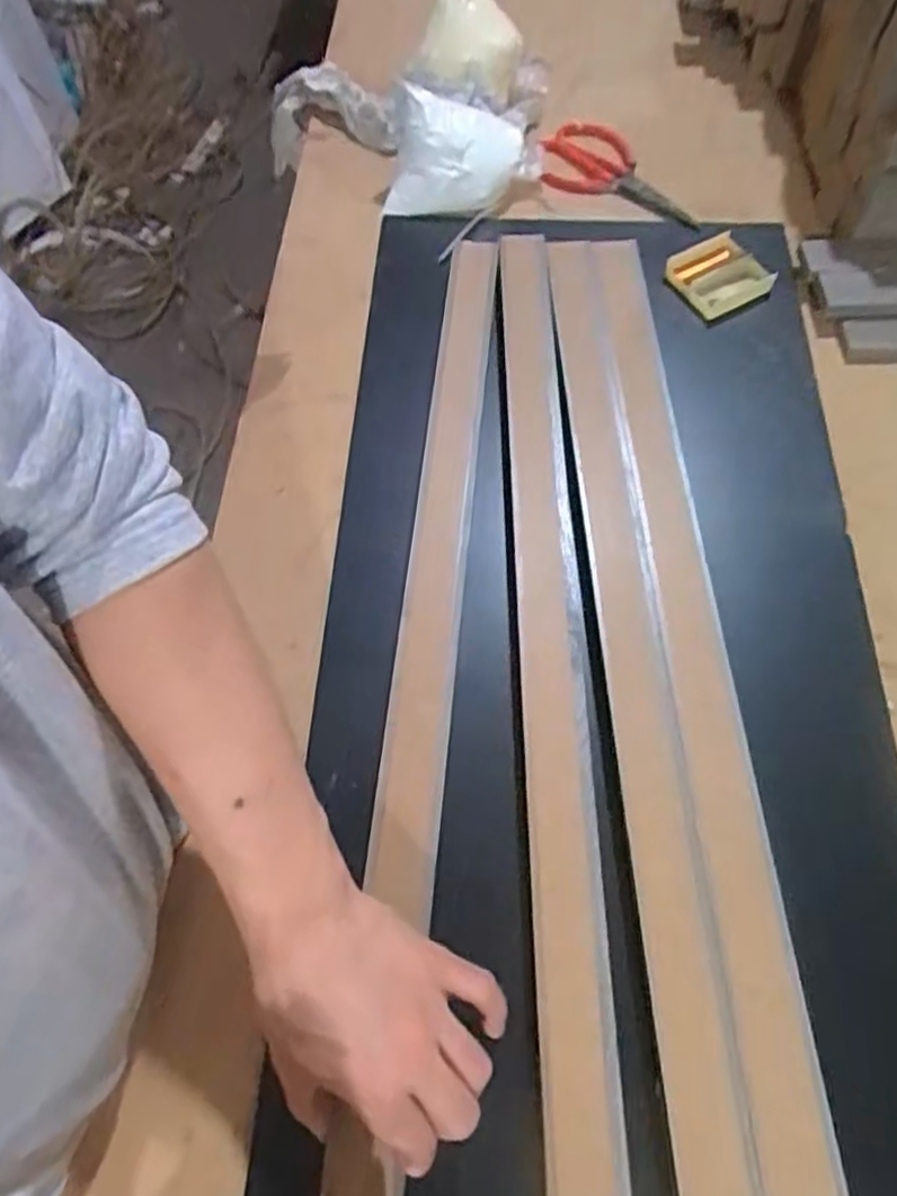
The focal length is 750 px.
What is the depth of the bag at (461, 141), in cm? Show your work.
Endpoints: (396, 159), (538, 159)
True size ~ 13.5 cm
Size in the image = 538 - 396 = 142 px
Depth = focal length * true size / size in the image = 750 * 13.5 / 142 = 71.3 cm
